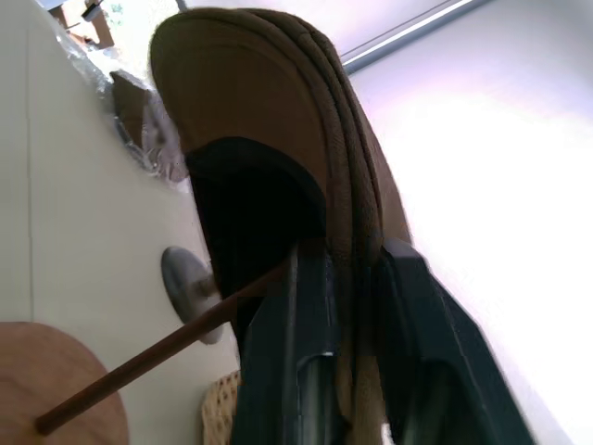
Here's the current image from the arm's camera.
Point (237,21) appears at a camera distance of 4.0 inches.
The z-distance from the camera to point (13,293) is 10.5 inches.
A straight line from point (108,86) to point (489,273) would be 32.5 inches long.
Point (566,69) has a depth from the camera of 34.5 inches.
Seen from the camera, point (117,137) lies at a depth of 23.6 inches.
